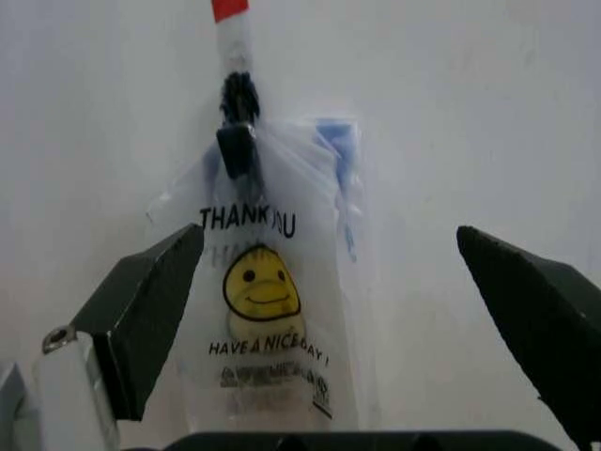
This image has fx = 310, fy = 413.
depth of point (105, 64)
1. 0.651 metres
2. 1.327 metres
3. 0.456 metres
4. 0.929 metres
3
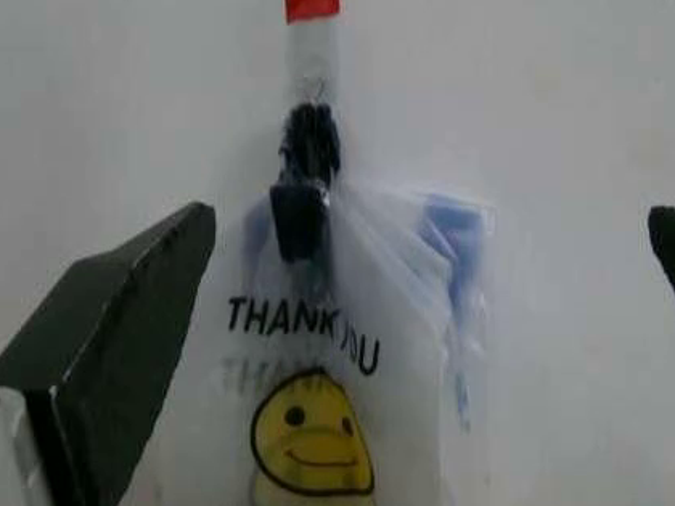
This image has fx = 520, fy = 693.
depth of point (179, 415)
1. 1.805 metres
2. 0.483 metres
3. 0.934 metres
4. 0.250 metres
2
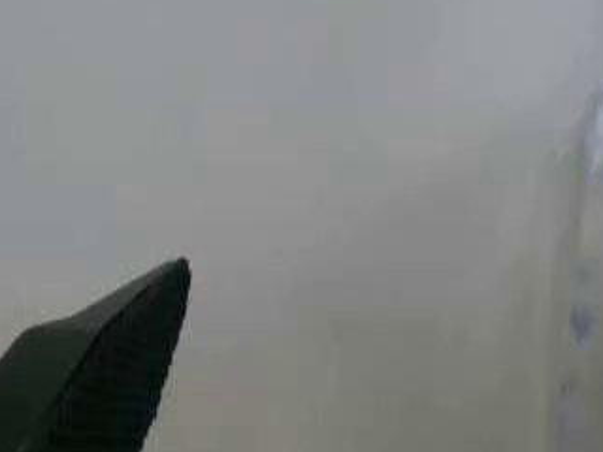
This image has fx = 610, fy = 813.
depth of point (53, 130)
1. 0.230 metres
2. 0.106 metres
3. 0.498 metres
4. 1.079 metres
3
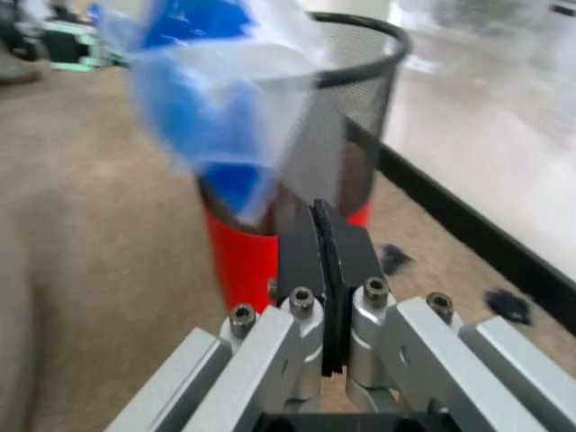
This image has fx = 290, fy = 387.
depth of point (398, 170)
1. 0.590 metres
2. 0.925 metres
1
